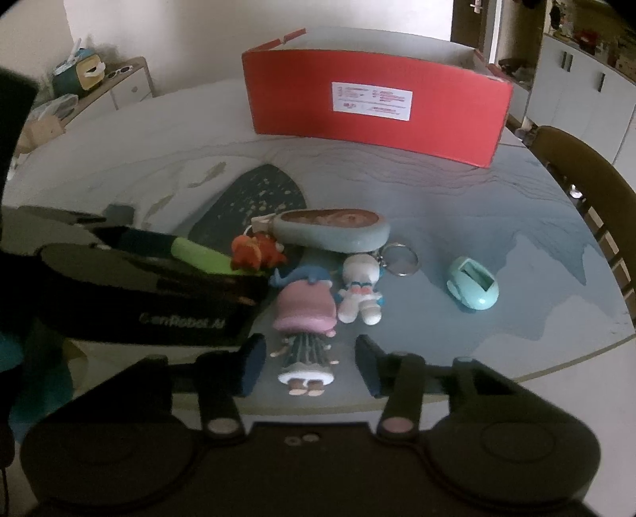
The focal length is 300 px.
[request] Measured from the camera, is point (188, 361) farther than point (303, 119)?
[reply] no
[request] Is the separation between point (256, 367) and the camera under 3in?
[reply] no
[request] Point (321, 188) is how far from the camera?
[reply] 9.9in
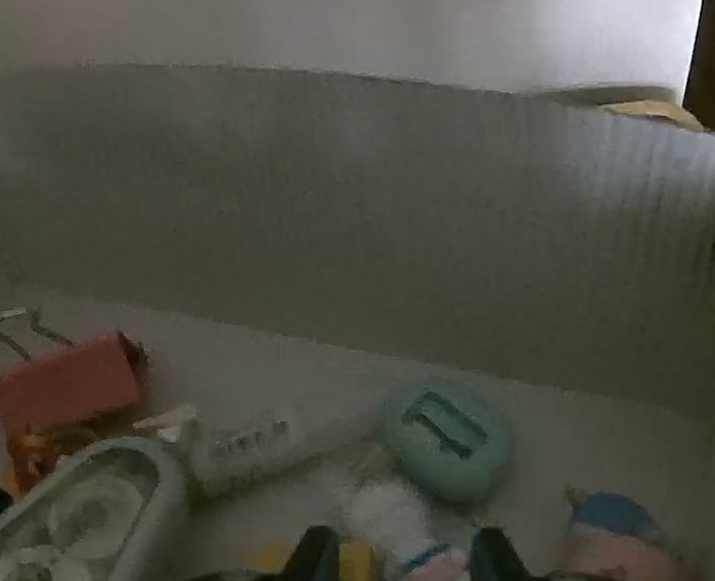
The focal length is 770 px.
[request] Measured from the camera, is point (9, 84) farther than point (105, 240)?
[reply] no
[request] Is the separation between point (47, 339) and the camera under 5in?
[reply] no
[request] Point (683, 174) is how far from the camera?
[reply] 6.1in
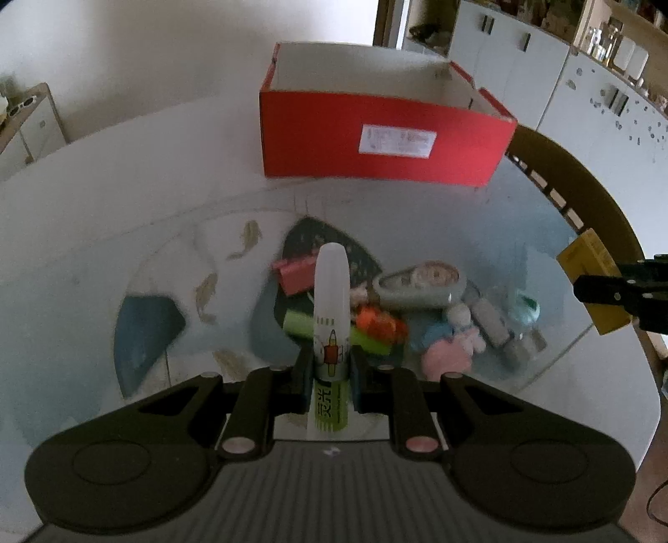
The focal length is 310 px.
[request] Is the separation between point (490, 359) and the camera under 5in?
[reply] no
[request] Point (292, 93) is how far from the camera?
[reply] 9.4in
